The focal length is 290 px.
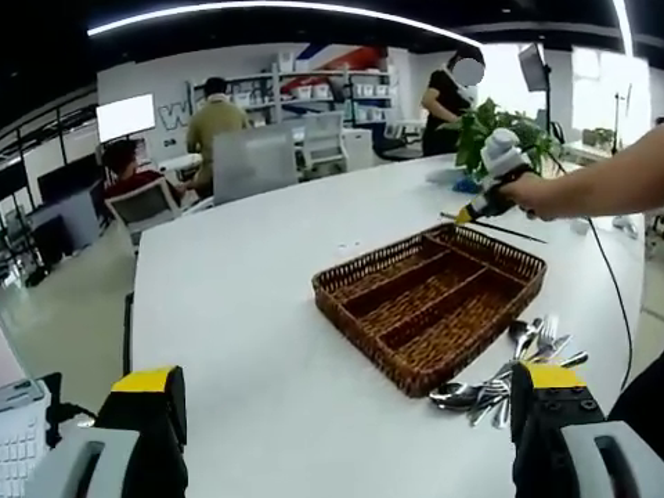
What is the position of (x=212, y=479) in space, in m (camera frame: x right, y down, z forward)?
(-0.126, 0.241, 0.213)

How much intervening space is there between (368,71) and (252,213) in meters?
6.354

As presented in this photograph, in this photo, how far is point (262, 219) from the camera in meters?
0.852

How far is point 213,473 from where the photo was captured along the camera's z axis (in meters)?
0.219

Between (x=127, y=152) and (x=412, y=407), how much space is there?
204.3 centimetres

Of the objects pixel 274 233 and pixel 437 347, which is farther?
pixel 274 233

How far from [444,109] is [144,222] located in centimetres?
207.7

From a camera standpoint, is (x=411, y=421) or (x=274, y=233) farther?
(x=274, y=233)

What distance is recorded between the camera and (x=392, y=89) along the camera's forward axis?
19.442ft

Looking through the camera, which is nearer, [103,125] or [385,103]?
[103,125]

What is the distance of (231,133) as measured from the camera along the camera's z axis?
4.772 ft

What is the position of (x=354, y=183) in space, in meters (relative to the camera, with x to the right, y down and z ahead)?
(0.090, -0.260, 1.131)

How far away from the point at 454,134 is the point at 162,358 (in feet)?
5.959

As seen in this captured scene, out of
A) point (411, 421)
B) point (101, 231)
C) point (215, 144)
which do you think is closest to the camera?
point (411, 421)

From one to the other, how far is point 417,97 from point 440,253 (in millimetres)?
6972

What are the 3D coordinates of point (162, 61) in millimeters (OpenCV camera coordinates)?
(-3315, -3613, 4050)

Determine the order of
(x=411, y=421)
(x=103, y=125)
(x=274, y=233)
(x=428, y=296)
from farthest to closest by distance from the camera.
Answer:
(x=103, y=125) → (x=274, y=233) → (x=428, y=296) → (x=411, y=421)

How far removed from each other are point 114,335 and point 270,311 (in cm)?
186.3

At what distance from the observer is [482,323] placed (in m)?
0.392

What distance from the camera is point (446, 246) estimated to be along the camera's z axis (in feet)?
1.740

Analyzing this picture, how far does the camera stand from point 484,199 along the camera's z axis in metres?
0.439

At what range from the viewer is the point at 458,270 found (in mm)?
508

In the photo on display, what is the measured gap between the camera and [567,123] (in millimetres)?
3384
